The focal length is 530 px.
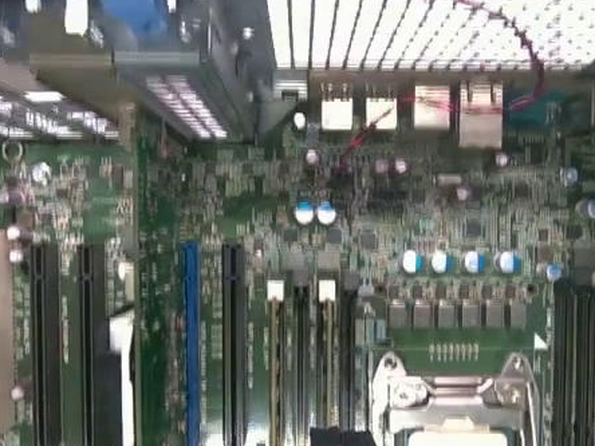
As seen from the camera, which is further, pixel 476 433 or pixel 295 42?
pixel 476 433

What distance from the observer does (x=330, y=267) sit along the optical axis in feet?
0.745

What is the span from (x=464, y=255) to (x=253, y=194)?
0.095 meters

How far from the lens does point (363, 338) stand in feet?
0.752

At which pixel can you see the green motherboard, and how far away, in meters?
[442,201], 0.230 meters

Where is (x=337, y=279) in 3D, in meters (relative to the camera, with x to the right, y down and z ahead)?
(0.017, 0.024, 0.226)

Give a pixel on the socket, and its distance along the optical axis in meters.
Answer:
[456,417], 0.222 meters

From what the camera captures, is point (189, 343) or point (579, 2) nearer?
point (579, 2)

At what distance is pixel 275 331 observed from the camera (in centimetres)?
22.5

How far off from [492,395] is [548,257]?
0.212ft

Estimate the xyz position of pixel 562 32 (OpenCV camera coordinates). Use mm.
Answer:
(79, -57, 159)

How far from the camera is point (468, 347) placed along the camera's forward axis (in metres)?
0.228

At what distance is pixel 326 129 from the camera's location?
0.719 feet

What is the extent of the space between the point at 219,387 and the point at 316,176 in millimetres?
102

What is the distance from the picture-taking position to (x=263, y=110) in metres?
0.227

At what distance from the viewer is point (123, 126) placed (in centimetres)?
16.6

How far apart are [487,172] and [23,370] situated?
0.220 metres

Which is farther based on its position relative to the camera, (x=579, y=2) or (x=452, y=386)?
(x=452, y=386)

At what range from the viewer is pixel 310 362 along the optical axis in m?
0.227
